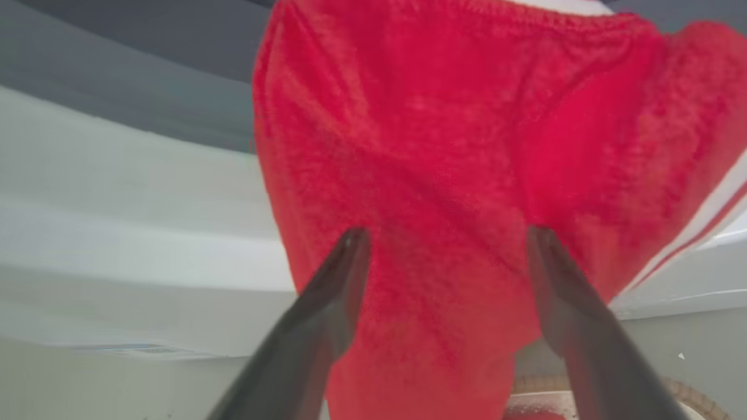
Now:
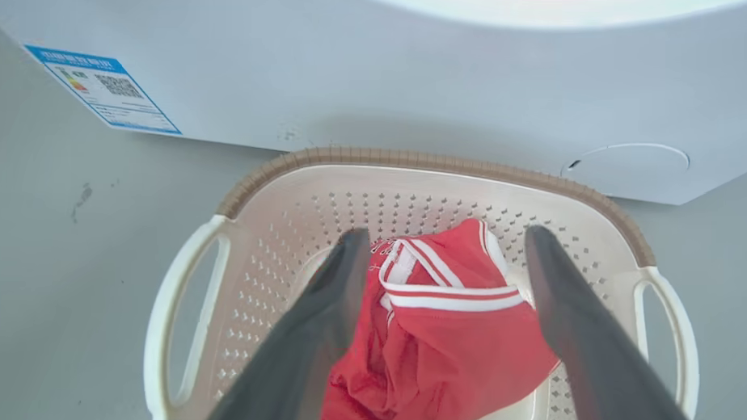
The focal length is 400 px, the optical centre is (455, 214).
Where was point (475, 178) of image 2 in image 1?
[544, 397]
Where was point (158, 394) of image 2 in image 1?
out of view
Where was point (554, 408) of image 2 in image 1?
out of view
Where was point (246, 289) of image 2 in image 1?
out of view
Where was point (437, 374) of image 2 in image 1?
out of view
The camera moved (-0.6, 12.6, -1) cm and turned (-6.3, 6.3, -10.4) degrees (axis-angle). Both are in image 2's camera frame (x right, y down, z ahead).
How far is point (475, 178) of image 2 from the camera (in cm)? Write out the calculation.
Match in image 1: (544, 397)
Lens distortion: small
Corrected for the turn = (544, 397) rotated by (6.3, -6.3, 10.4) degrees = (468, 353)
Parallax in y = 353 − 178 = 175 px
Pixels from centre = 353 − 214 = 139 px
Depth = (focal length × move down − pixels from centre × move ahead) ÷ parallax = (400 × 12.6 − 139 × (-1)) ÷ 175 = (5040 − (-139)) ÷ 175 = 5179 ÷ 175 = 29.6 cm
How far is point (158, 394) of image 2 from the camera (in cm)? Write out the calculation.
Match in image 1: out of view, so can't triangulate
Depth ≈ 19.4 cm
